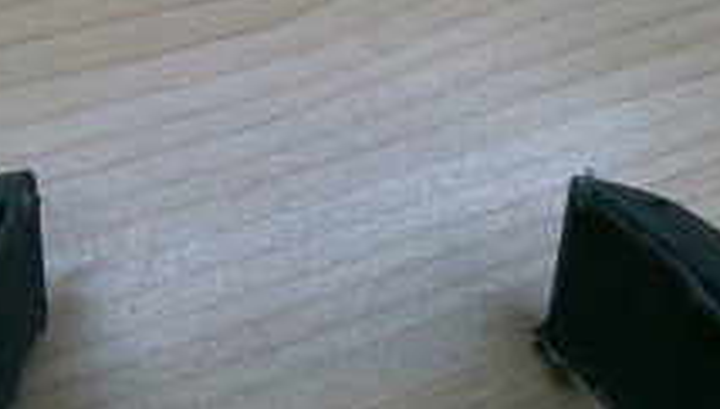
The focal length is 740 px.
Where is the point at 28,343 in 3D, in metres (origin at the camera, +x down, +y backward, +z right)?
(0.016, -0.082, -0.039)

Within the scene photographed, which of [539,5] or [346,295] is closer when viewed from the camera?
[346,295]

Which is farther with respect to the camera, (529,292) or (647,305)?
(529,292)

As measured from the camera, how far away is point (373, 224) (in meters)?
0.119

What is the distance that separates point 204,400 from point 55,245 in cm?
3.3

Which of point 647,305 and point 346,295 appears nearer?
point 647,305

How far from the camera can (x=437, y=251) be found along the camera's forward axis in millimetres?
119

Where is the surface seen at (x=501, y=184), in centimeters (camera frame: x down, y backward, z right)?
(-0.3, -12.6, 2.2)

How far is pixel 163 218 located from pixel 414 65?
2.05 inches

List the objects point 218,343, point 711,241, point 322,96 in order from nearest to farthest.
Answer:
point 711,241 < point 218,343 < point 322,96

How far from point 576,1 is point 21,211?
0.363ft

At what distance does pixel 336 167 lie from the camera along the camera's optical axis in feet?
0.398

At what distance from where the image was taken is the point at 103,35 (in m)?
0.124

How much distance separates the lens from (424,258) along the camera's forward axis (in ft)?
0.387

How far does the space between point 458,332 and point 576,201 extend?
3.3 cm

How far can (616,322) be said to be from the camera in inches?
3.26

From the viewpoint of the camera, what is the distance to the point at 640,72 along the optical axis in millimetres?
140

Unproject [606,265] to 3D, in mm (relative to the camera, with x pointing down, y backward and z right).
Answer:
(6, -85, 26)

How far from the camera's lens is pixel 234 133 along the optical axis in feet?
0.394

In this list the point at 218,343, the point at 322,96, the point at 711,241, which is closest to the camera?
the point at 711,241

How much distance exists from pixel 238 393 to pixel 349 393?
1.6cm

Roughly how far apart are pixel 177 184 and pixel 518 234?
0.180 ft

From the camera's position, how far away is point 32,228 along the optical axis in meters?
0.081
